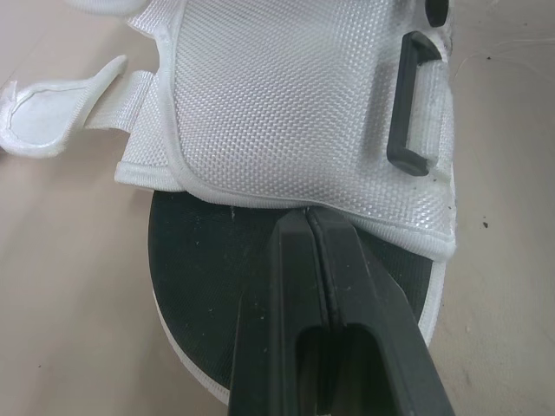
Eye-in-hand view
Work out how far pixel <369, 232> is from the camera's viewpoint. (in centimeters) Roughly 8.7 cm from the viewpoint.
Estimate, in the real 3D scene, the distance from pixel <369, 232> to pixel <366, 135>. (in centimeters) Somewhere around 2.5 cm.
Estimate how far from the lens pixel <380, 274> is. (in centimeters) 6.5 cm or so.
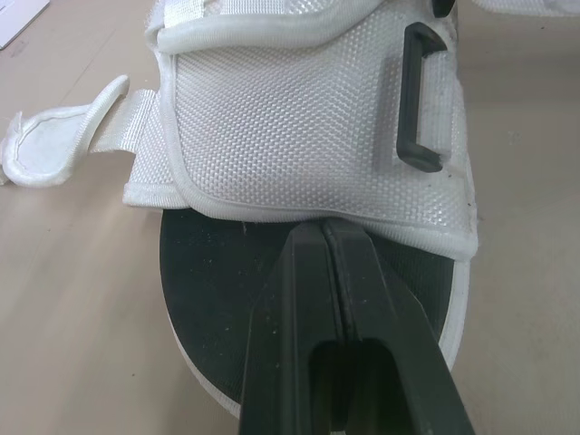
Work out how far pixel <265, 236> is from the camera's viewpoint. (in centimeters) Roughly 9.8 cm from the viewpoint.
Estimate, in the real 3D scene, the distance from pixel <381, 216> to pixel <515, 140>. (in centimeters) Somewhere around 5.7 cm.
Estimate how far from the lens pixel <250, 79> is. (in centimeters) 9.8 cm or so.
